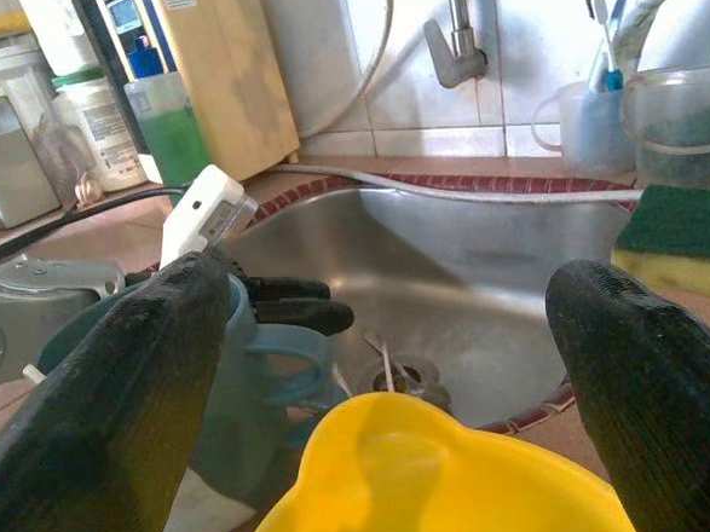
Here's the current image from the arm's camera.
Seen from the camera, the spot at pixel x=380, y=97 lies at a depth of 24.5in.
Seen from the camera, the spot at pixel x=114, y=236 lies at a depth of 24.1in.
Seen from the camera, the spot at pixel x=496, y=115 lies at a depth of 21.3in.
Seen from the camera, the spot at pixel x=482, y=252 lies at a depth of 21.2in.
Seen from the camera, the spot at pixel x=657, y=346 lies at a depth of 2.6in.
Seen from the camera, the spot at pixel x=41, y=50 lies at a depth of 30.9in.
